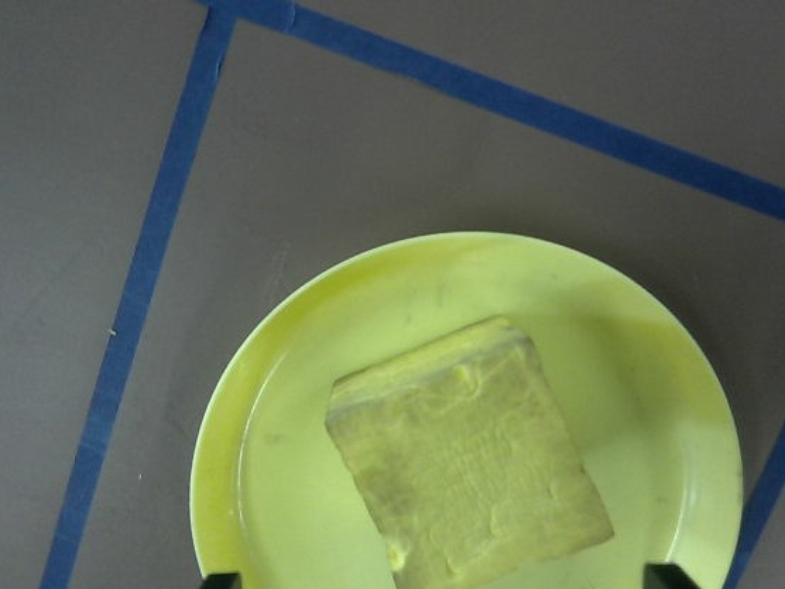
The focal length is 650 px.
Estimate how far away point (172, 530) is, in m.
0.242
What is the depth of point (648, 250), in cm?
22.4
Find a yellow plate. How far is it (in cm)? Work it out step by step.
Position in the image: (280, 516)
Endpoints: (195, 455), (739, 455)
Size in the image = 739 - 195 = 544 px
Real size ≈ 18.3 cm
Distance = focal length · real size / size in the image = 650 · 18.3 / 544 = 21.9 cm
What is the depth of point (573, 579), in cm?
24.1
